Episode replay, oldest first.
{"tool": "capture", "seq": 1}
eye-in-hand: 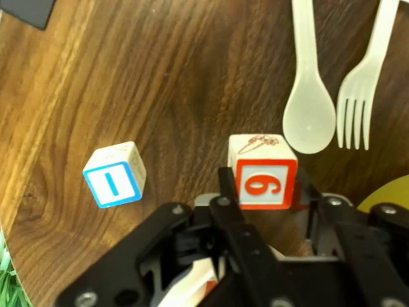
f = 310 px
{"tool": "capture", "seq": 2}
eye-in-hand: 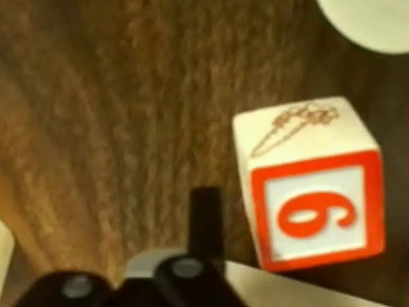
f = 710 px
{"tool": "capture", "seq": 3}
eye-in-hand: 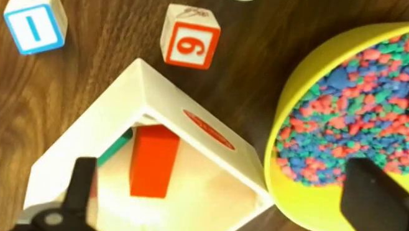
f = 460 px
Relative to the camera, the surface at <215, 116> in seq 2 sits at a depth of 0.18 metres.
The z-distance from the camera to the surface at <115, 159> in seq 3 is 0.37 metres.
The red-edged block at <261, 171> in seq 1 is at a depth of 0.15 metres.
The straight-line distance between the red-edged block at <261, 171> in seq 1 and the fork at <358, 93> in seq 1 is 0.11 metres.
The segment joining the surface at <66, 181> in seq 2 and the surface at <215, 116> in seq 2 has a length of 0.04 metres.
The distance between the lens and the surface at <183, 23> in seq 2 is 0.17 metres.
